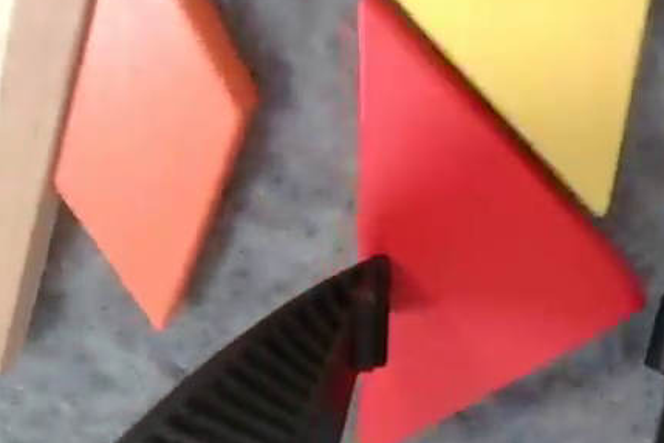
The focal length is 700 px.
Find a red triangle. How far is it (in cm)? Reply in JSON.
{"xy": [466, 259], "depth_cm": 11.5}
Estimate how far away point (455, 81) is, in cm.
10.3
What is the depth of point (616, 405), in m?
0.14
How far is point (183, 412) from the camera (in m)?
0.09
